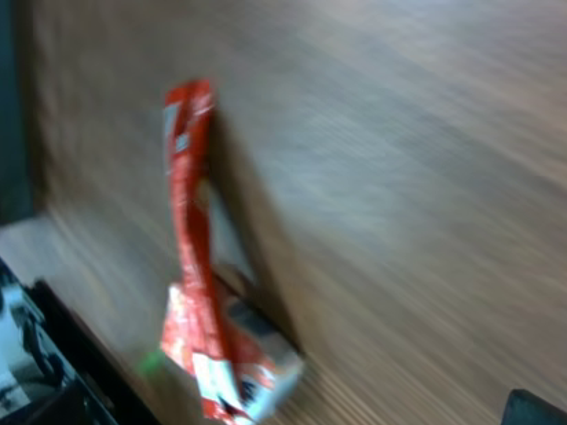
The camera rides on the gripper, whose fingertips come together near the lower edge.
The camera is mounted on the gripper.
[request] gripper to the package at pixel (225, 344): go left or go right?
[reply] left
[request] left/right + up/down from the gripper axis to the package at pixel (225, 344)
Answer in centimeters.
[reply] 3.0 left / 4.8 down
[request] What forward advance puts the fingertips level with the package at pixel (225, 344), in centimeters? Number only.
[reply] 8.7
